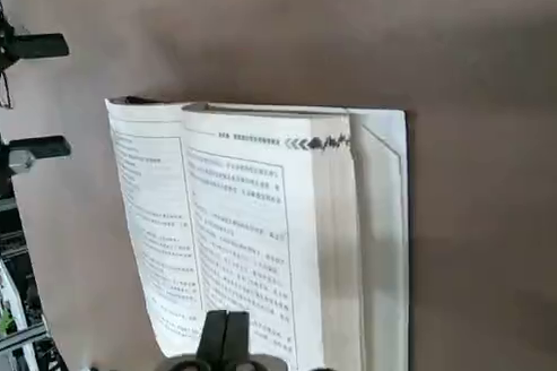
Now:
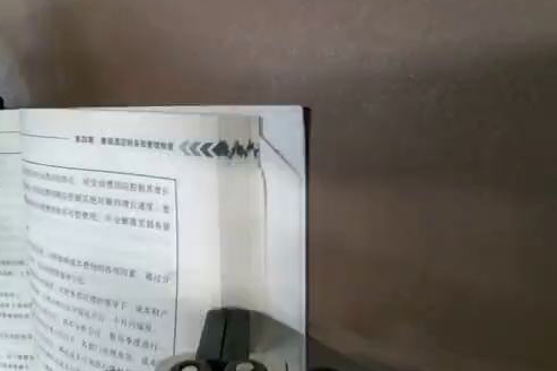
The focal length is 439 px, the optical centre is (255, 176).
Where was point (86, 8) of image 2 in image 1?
[215, 44]
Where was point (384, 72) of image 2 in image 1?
[441, 86]
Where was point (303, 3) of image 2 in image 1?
[383, 42]
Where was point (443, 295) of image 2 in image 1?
[489, 222]
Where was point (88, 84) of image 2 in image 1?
[220, 99]
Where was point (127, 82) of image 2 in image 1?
[253, 96]
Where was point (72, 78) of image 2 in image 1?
[206, 95]
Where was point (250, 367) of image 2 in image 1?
on the gripper
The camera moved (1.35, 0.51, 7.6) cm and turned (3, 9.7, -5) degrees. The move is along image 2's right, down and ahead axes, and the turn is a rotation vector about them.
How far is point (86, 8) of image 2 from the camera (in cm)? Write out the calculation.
In image 1: (215, 44)
Lens distortion: small
Corrected for the turn = (215, 44) rotated by (-3, -9.7, 5) degrees = (150, 59)
Disparity in x = 150 - 86 = 64 px
Pixels from centre = 150 - 255 = -105 px
Depth = (focal length * move right - pixels from centre * move ahead) / disparity = (439 * 1.35 - (-105) * 7.6) / 64 = (592.65 - (-798)) / 64 = 1390.65 / 64 = 21.7 cm
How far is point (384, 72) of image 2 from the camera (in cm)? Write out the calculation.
In image 1: (441, 86)
Lens distortion: small
Corrected for the turn = (441, 86) rotated by (-3, -9.7, 5) degrees = (363, 126)
Disparity in y = 126 - 72 = 54 px
Pixels from centre = 126 - 176 = -50 px
Depth = (focal length * move down - pixels from centre * move ahead) / disparity = (439 * 0.51 - (-50) * 7.6) / 54 = (223.89 - (-380)) / 54 = 603.89 / 54 = 11.2 cm
